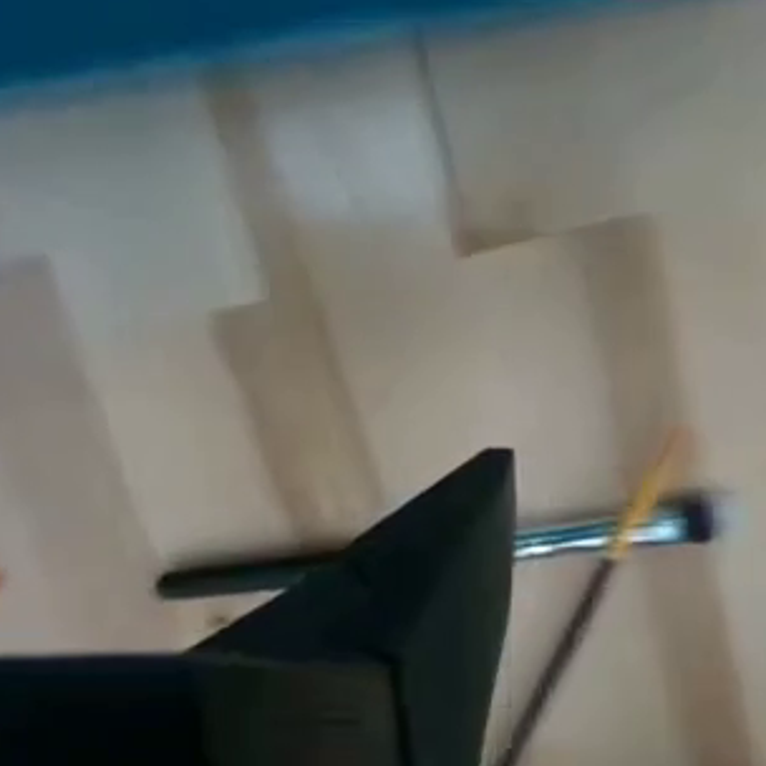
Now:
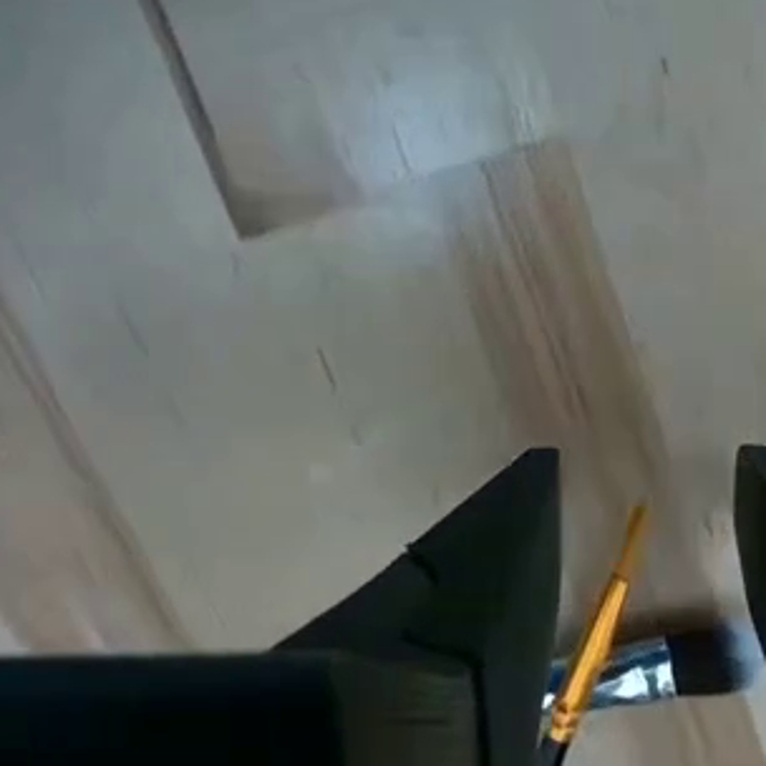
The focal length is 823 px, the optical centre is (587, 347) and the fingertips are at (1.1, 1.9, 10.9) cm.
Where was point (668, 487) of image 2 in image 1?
[688, 420]
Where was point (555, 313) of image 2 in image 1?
[634, 315]
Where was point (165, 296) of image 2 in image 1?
[406, 284]
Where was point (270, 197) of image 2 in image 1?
[480, 233]
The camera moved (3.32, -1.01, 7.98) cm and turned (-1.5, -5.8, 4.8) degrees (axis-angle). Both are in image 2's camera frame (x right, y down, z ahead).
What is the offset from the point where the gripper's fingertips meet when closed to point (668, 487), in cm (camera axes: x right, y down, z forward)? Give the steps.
Match in image 1: (688, 420)
Lens distortion: small
With the camera's turn undone = (688, 420) rotated by (1.5, 5.8, -4.8) degrees = (779, 387)
Shift in x = 779 - 668 = 111 px
Pixels from centre = 779 - 587 = 192 px
Depth = (focal length * move right - pixels from centre * move ahead) / shift = (823 * 3.32 - 192 * 7.98) / 111 = (2732.36 - 1532.16) / 111 = 1200.2 / 111 = 10.8 cm
Right of the camera = (x - centre x) * depth / focal length = (668 - 587) * 10.8 / 823 = 1.1 cm
Down from the camera = (y - centre y) * depth / focal length = (487 - 347) * 10.8 / 823 = 1.8 cm
From the fingertips = (right, down, depth) - fingertips = (1.1, 1.8, 10.8) - (1.1, 1.9, 10.9) = (0.0, -0.1, -0.1) cm
Between the fingers? yes
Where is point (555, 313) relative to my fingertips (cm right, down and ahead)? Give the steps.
Match in image 1: (634, 315)
Lens distortion: small
With the camera's turn undone = (634, 315) rotated by (1.5, 5.8, -4.8) degrees = (715, 286)
Shift in x = 715 - 555 = 160 px
Pixels from centre = 715 - 587 = 128 px
Depth = (focal length * move right - pixels from centre * move ahead) / shift = (823 * 3.32 - 128 * 7.98) / 160 = (2732.36 - 1021.44) / 160 = 1710.92 / 160 = 10.7 cm
Right of the camera = (x - centre x) * depth / focal length = (555 - 587) * 10.7 / 823 = -0.4 cm
Down from the camera = (y - centre y) * depth / focal length = (313 - 347) * 10.7 / 823 = -0.4 cm
From the fingertips = (right, down, depth) - fingertips = (-0.4, -0.4, 10.7) - (1.1, 1.9, 10.9) = (-1.5, -2.3, -0.2) cm
Between the fingers? no
